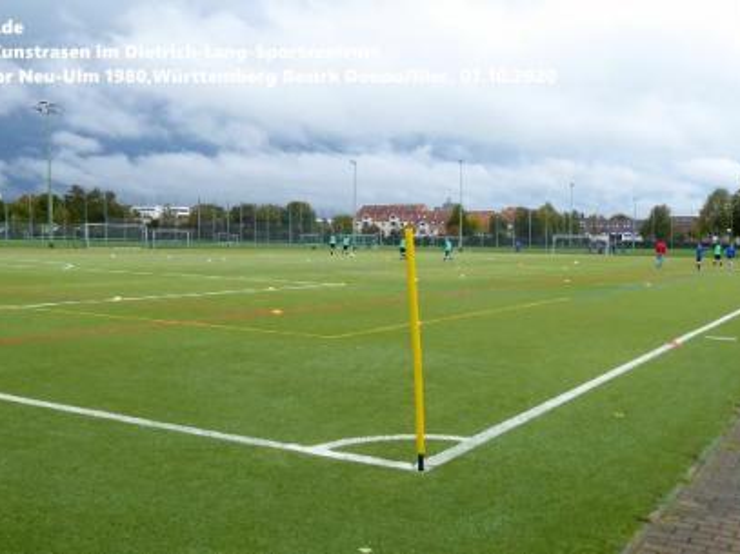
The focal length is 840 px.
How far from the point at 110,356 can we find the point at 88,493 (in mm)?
5858

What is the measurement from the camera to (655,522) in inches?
193

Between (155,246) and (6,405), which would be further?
(155,246)

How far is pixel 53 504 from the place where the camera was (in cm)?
512

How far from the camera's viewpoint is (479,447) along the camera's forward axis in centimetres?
649

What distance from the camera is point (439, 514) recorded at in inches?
196

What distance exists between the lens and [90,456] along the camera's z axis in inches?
242

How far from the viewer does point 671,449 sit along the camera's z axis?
21.5 ft

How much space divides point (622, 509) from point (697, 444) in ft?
6.60

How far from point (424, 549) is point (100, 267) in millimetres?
32743

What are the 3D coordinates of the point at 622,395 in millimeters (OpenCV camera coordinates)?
(2661, 1245, 8656)

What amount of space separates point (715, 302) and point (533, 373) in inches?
546

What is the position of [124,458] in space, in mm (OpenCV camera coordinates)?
(-1755, 1305, 6117)

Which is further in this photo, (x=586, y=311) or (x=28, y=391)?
(x=586, y=311)

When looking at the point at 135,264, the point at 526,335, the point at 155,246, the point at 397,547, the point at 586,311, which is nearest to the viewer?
the point at 397,547

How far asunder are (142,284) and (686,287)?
703 inches

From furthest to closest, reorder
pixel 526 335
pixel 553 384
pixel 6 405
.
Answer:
pixel 526 335
pixel 553 384
pixel 6 405

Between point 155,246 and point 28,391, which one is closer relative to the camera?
point 28,391

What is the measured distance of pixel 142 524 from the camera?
189 inches

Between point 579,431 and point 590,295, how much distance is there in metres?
17.5

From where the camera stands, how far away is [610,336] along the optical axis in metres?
13.7

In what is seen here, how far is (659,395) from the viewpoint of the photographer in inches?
343

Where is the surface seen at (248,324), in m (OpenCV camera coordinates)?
(-2.14, 0.84, 14.93)
